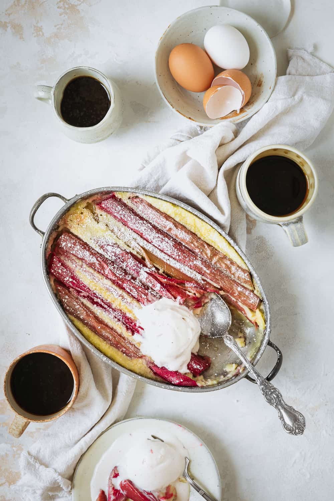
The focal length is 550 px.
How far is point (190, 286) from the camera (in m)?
0.627
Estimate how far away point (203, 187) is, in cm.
65.0
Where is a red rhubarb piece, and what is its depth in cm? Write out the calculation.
Pixel: (177, 250)
Edges: (103, 201), (257, 304)
Span in pixels = √((257 - 103)² + (304 - 201)²) = 185 px
Actual span ≈ 21.2 cm
Depth = focal length · actual span / span in pixels = 550 · 21.2 / 185 = 63.0 cm
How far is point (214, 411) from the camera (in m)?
0.686
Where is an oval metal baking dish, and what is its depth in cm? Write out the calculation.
Pixel: (213, 350)
Edges: (33, 204), (274, 376)
Span in pixels = √((274 - 33)² + (376 - 204)²) = 296 px
Actual span ≈ 33.5 cm
Depth = focal length · actual span / span in pixels = 550 · 33.5 / 296 = 62.2 cm
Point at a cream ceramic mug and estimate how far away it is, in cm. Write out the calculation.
Pixel: (289, 219)
Edges: (265, 146), (297, 246)
Span in pixels = √((297 - 265)² + (246 - 146)²) = 105 px
Actual span ≈ 11.6 cm
Depth = focal length · actual span / span in pixels = 550 · 11.6 / 105 = 60.8 cm
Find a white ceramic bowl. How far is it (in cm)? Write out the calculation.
Pixel: (196, 36)
Edges: (155, 64), (275, 59)
Span in pixels = √((275 - 155)² + (64 - 59)²) = 120 px
Actual span ≈ 14.2 cm
Depth = focal length · actual span / span in pixels = 550 · 14.2 / 120 = 65.1 cm
